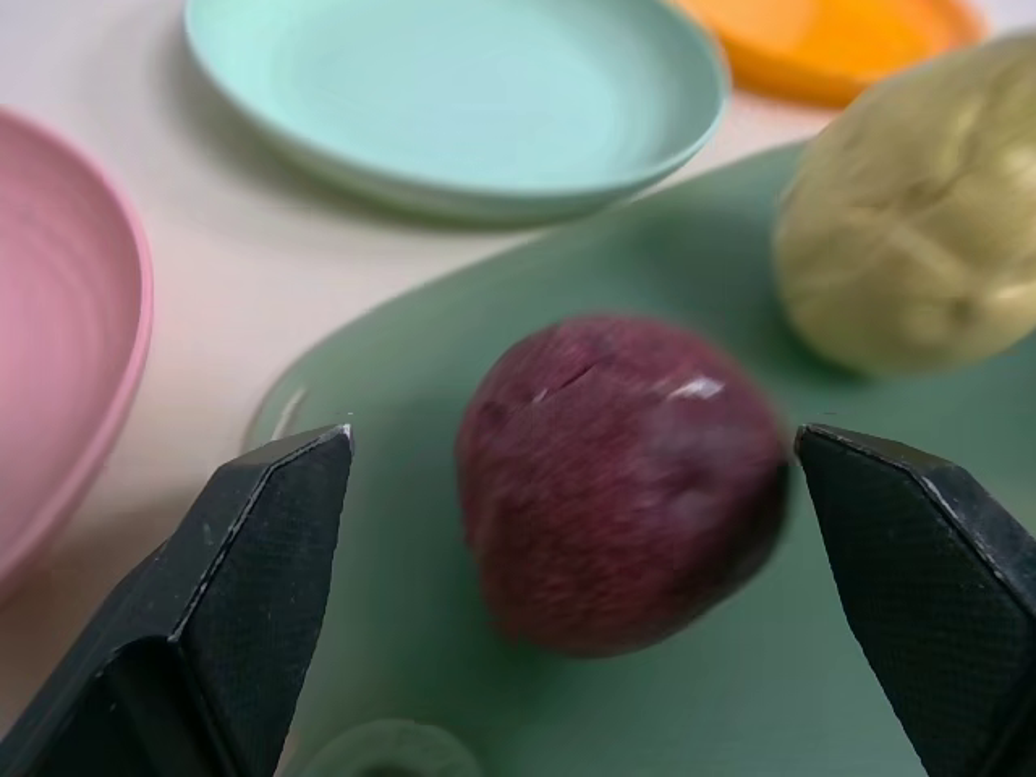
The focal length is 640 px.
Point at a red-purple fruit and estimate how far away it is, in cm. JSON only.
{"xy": [624, 476], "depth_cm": 8.8}
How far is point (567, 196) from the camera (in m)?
0.19
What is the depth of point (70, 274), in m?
0.16
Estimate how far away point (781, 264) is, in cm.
16.5
